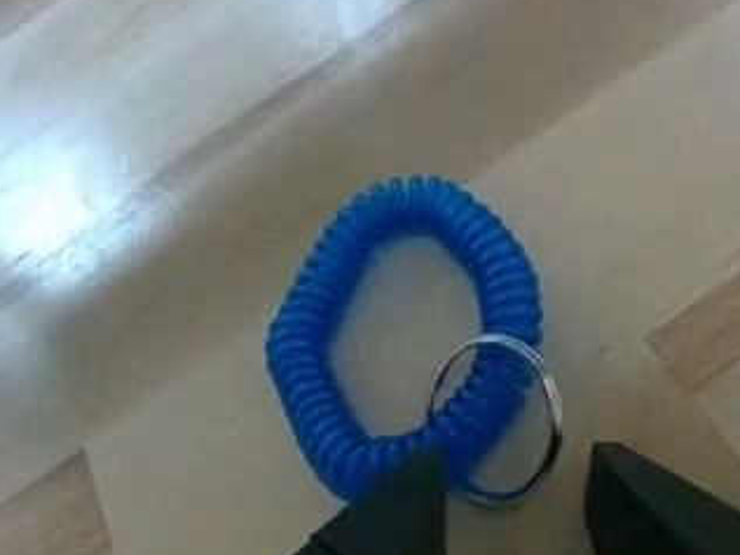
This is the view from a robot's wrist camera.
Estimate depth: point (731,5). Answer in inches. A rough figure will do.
5 in

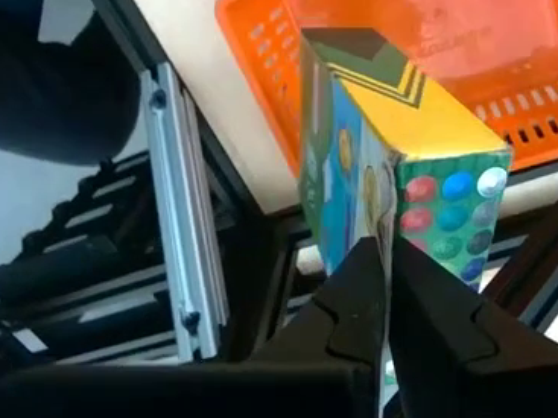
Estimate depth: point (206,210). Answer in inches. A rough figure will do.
11 in

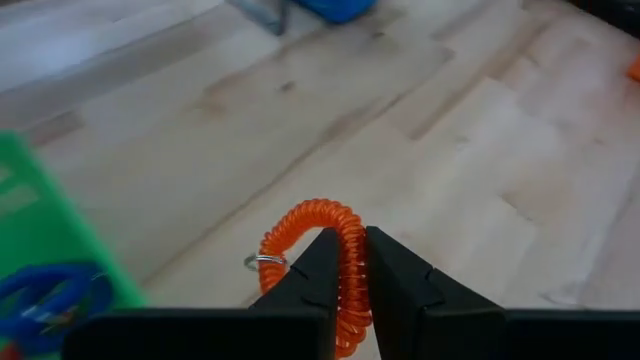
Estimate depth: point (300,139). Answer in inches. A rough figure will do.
11 in

